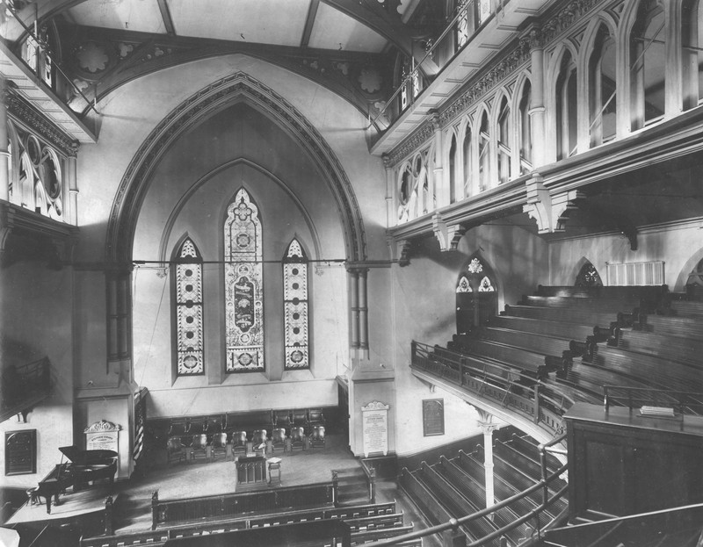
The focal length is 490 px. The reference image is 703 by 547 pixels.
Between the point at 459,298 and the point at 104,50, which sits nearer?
the point at 104,50

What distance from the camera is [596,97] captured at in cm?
643

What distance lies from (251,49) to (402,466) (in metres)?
12.2

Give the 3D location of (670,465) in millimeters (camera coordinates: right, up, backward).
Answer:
(2930, -1770, -4539)

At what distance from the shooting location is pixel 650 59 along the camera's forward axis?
10.1m

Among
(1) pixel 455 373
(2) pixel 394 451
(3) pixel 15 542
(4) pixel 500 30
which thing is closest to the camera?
(3) pixel 15 542

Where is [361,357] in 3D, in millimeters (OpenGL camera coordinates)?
(291, -2432, -14227)

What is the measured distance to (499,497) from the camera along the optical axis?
36.9 feet

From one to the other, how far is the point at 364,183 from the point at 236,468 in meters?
8.34

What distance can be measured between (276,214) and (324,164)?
3.78 metres

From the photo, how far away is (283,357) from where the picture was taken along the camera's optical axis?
1727cm

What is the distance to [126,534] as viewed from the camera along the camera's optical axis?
9.98 m

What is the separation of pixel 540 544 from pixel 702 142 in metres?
4.06

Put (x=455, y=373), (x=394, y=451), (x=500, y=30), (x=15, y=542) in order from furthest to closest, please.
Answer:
(x=394, y=451) > (x=455, y=373) > (x=500, y=30) > (x=15, y=542)

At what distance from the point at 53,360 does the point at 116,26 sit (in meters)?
8.39

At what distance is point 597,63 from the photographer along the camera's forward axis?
645cm

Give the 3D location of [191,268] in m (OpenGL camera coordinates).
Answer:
(-5.45, 0.18, -16.78)

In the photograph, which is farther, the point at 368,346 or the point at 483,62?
the point at 368,346

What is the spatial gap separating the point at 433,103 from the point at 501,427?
9757 mm

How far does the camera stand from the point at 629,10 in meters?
5.68

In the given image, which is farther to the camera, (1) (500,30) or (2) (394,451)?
(2) (394,451)

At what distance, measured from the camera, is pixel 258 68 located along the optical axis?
44.0ft

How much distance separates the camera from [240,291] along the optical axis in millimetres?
17203
